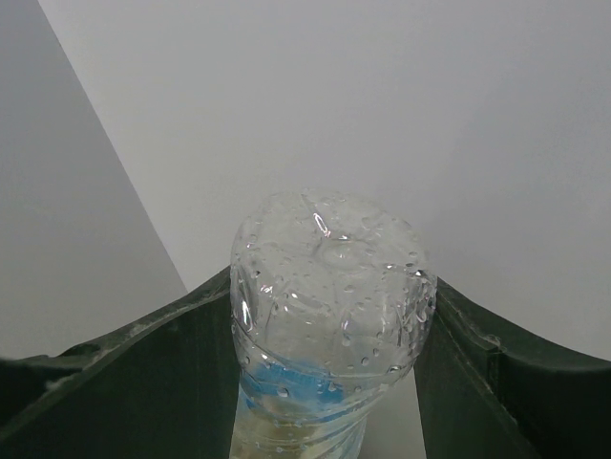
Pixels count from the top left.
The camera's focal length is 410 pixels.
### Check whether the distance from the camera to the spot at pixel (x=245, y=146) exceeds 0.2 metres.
Yes.

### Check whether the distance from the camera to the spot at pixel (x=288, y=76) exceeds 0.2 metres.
Yes.

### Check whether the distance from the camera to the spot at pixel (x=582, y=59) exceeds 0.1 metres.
Yes.

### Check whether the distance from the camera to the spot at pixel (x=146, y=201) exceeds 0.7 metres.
No.

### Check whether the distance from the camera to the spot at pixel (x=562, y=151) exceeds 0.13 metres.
Yes.

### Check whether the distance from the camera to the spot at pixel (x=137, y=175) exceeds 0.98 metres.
No.

